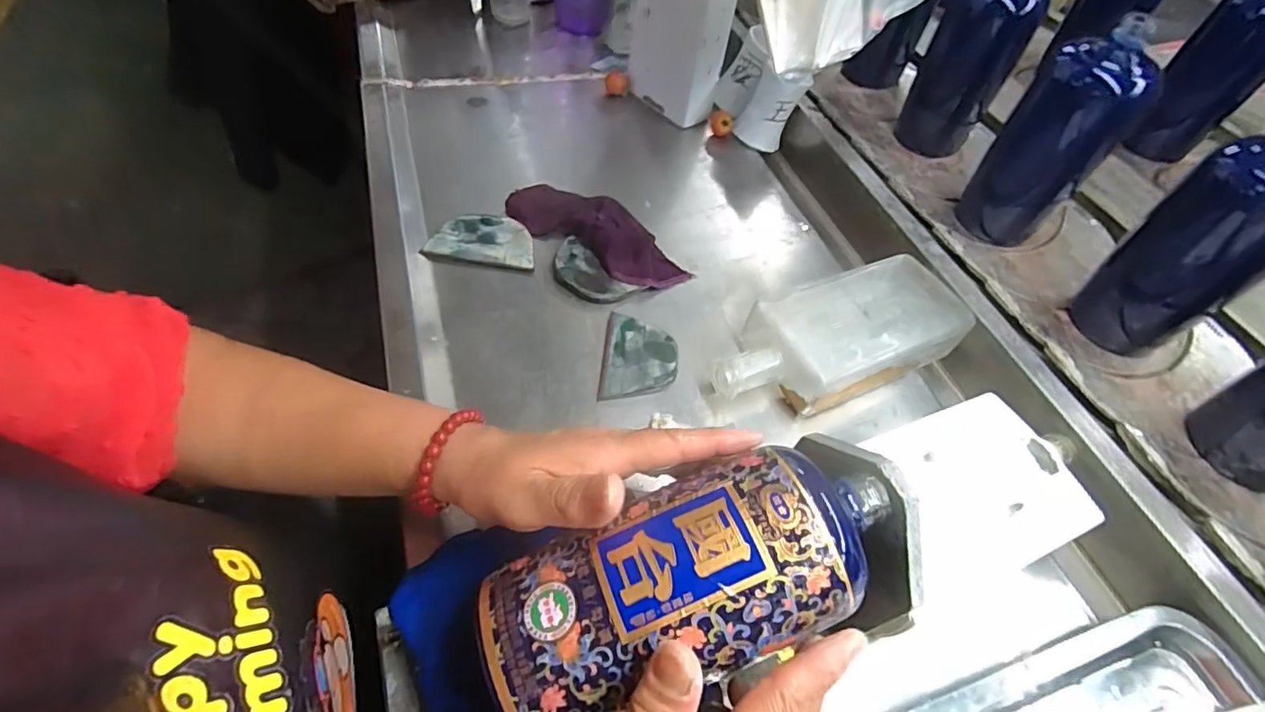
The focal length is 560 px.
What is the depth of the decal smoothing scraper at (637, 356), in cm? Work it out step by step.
Opposite edges: (617, 312), (617, 399)
True size ≈ 6.9 cm
Apparent size = 399 − 312 = 87 px
Depth = focal length × true size ÷ apparent size = 560 × 6.9 ÷ 87 = 44.4 cm
